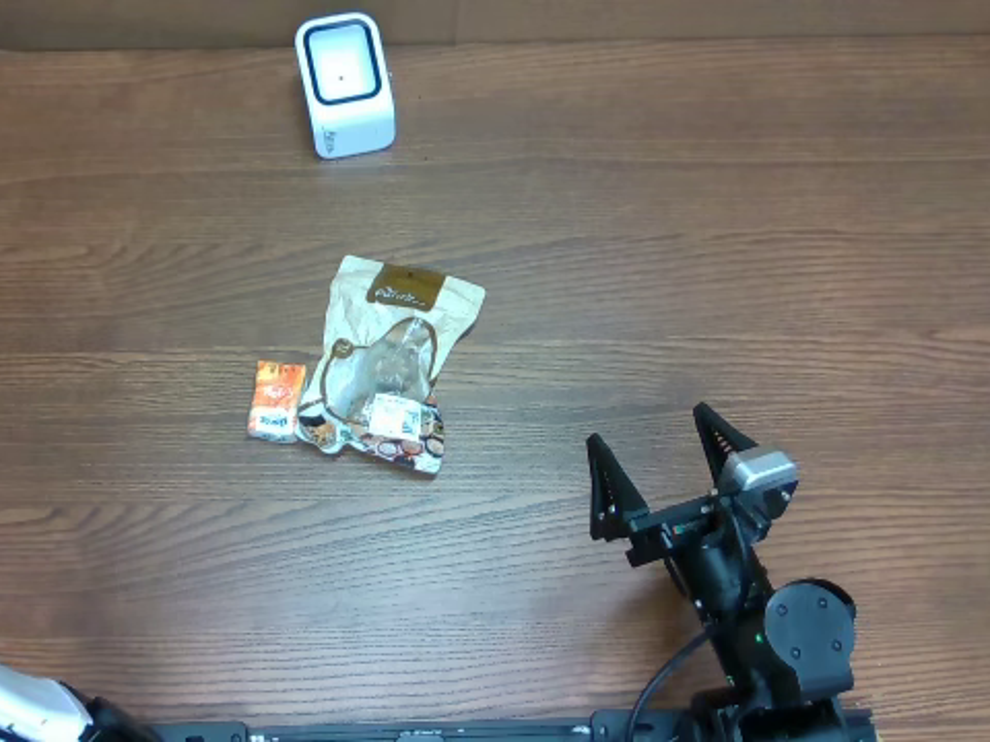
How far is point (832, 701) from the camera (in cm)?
65.1
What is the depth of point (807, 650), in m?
0.584
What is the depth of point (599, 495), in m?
0.729
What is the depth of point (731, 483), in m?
0.746
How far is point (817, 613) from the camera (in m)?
0.592
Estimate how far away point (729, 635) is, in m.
0.665
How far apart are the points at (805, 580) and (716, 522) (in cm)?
8.9
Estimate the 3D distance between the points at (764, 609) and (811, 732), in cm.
11.0
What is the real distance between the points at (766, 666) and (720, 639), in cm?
5.5
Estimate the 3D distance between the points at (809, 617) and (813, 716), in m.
0.098
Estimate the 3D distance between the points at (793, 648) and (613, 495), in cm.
15.9
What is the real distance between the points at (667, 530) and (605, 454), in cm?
7.4
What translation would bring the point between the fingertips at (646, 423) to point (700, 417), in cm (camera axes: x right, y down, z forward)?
4.7, -0.4, 1.2
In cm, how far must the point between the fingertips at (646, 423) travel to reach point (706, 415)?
4.9
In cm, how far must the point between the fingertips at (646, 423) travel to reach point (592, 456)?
5.3
